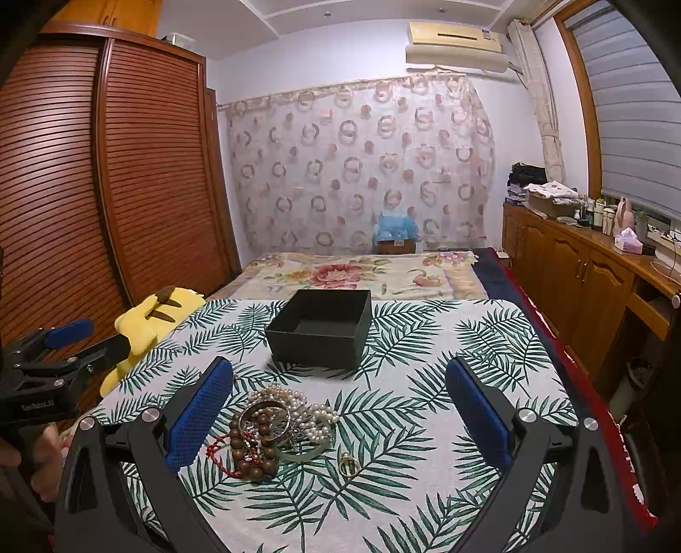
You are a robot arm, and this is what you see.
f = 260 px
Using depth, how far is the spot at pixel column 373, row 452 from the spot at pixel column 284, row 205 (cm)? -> About 227.5cm, straight-line.
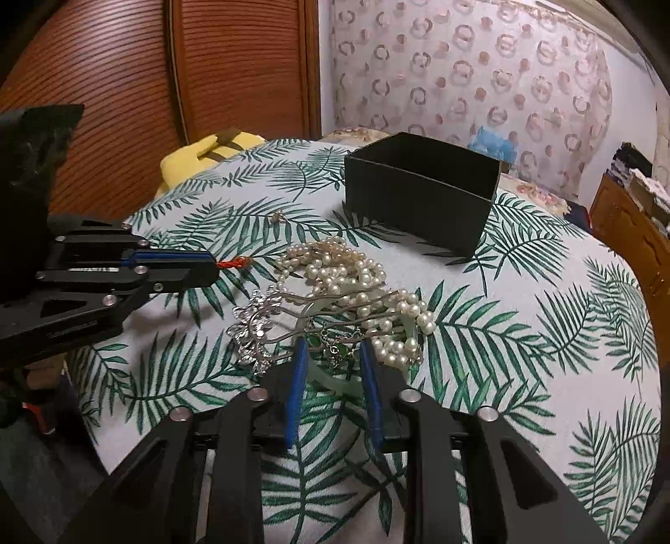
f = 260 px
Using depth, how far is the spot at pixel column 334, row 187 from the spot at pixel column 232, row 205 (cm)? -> About 11.8cm, straight-line.
